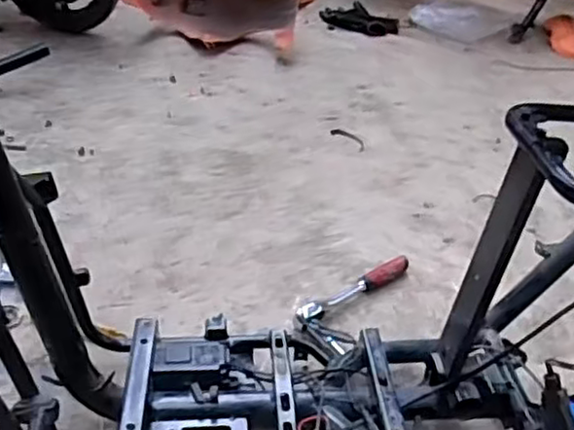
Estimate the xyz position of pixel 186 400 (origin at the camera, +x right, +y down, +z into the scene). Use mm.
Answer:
(-124, 227, 826)

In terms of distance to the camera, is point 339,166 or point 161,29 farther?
point 161,29

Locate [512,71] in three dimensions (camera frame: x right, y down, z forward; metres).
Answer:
(0.595, -0.377, 1.854)

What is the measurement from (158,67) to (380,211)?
720 mm

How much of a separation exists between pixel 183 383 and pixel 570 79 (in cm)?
148.7

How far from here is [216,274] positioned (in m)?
1.076

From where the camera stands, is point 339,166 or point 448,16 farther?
point 448,16

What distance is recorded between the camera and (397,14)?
2.081 m

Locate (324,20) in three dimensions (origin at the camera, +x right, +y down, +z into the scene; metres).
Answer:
(0.108, -0.559, 2.029)

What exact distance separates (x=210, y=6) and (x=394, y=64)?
20.43 inches

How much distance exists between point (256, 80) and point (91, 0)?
0.460 meters

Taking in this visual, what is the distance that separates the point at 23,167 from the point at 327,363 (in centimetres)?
71.2

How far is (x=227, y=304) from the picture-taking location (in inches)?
40.27

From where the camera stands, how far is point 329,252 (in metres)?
1.154

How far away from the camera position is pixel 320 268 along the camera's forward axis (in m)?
1.110

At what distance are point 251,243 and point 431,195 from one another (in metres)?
0.384

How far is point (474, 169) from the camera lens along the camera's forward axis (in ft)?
4.539

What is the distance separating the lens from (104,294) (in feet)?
3.296

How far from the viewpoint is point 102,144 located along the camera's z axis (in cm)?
138.9

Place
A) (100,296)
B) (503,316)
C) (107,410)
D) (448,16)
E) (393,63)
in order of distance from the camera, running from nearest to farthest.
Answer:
1. (107,410)
2. (503,316)
3. (100,296)
4. (393,63)
5. (448,16)

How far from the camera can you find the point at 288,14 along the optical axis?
180.7cm

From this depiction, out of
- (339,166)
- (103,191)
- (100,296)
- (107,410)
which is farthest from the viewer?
(339,166)

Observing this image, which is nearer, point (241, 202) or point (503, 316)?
point (503, 316)
